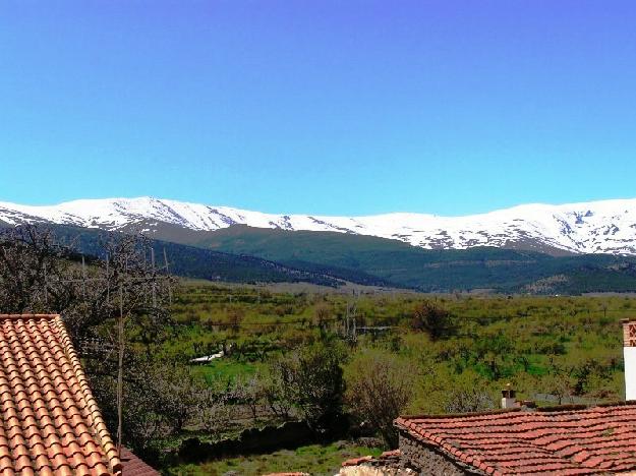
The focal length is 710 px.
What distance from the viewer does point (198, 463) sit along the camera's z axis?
100 feet

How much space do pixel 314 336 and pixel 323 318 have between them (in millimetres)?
20005

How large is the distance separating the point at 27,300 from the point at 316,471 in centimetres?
1460

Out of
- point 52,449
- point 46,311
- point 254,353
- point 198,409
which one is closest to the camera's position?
point 52,449

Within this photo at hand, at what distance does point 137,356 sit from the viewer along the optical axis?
20797mm

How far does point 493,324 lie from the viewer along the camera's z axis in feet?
255

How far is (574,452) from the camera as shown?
485 inches

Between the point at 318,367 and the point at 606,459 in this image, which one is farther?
the point at 318,367

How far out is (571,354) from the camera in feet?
170

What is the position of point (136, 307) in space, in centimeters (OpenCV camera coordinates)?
(-471, 181, 1855)

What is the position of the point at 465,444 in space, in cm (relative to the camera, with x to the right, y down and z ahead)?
(248, 348, 1199)

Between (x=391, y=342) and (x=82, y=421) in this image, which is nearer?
(x=82, y=421)

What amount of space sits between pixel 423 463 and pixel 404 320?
59448 mm

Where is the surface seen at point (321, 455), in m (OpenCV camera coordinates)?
(0.14, 9.71, 31.91)

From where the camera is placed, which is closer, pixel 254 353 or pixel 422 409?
pixel 422 409

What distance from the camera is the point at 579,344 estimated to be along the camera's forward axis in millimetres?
58469

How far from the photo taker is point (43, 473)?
748 cm

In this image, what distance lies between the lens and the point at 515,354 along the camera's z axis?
5575cm

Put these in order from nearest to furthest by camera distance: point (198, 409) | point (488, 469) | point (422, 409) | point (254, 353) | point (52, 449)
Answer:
point (52, 449) → point (488, 469) → point (422, 409) → point (198, 409) → point (254, 353)

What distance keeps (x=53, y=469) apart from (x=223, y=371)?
137 ft

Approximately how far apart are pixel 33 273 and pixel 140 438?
19.6 ft

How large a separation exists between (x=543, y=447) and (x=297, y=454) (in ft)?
70.7

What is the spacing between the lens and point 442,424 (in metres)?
12.9
